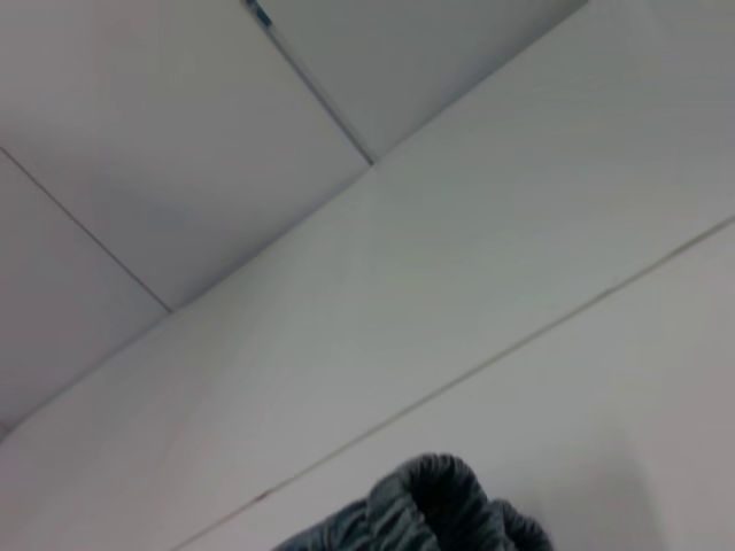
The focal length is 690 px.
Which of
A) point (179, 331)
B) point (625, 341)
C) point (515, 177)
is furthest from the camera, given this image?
point (179, 331)

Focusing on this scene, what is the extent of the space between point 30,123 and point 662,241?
813mm

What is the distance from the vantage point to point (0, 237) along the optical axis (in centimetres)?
96.7

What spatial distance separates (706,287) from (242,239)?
72.8cm

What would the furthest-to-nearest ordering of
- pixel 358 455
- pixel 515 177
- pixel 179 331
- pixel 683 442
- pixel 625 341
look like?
pixel 179 331, pixel 515 177, pixel 358 455, pixel 625 341, pixel 683 442

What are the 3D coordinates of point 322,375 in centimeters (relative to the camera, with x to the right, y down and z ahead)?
(-4.2, 7.8, 54.9)

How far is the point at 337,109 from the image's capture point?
0.906m

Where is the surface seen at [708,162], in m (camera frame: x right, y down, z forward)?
(0.200, -0.069, 0.421)

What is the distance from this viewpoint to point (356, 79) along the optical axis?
890 millimetres

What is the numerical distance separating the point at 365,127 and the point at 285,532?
61.9 cm

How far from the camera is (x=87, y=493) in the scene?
2.292 ft

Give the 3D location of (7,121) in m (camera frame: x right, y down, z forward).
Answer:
(-0.472, -0.201, 0.903)

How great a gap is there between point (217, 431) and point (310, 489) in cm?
20.1

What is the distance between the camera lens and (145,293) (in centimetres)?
101.1

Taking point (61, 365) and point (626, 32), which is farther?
point (61, 365)

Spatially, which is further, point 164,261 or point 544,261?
point 164,261

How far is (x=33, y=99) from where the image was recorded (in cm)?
88.7

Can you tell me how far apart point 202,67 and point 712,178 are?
66.0 centimetres

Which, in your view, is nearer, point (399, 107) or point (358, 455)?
point (358, 455)

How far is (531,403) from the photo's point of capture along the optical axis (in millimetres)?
353

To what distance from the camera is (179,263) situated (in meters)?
0.989

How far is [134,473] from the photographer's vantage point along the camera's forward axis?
2.141ft

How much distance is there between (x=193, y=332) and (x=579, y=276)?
616mm
